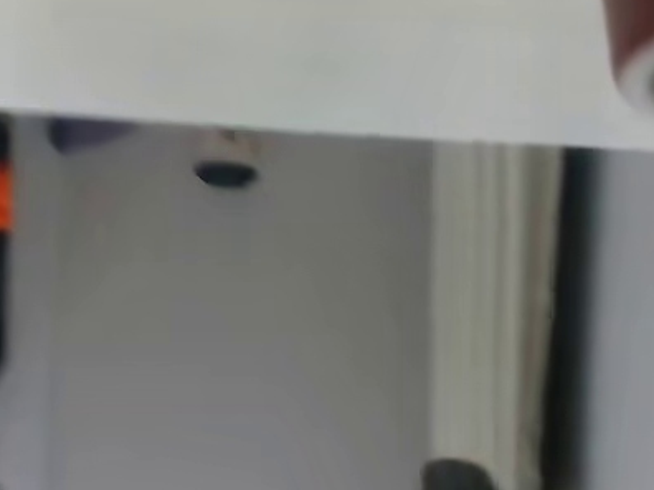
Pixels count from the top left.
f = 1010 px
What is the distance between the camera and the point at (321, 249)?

63.0 inches from the camera.

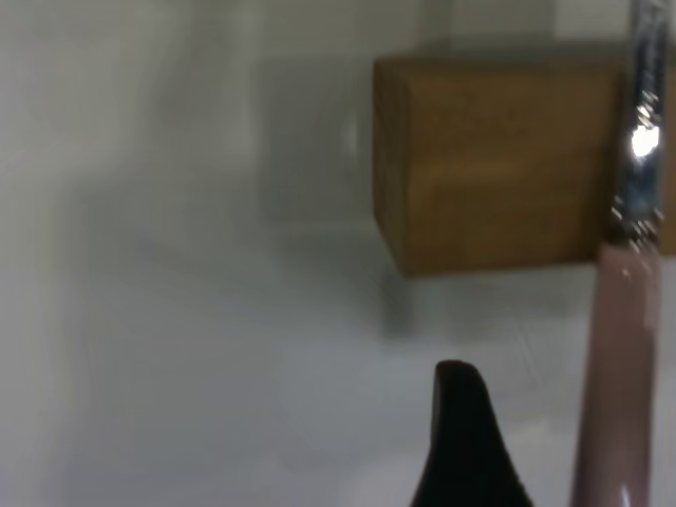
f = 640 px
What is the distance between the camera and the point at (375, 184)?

5.4 inches from the camera.

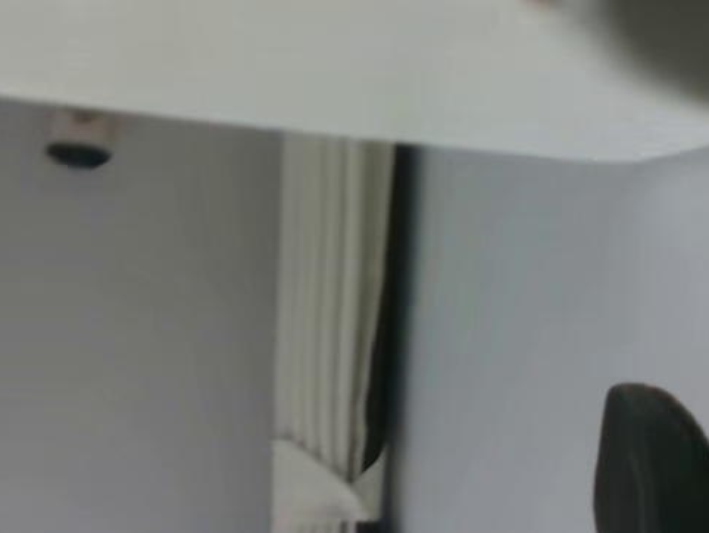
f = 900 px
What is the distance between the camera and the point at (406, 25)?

15.0 inches from the camera.

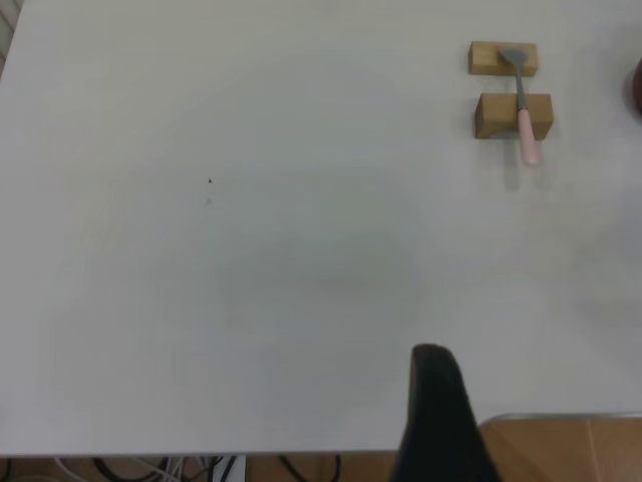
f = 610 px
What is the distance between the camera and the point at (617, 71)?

23.7 inches from the camera.

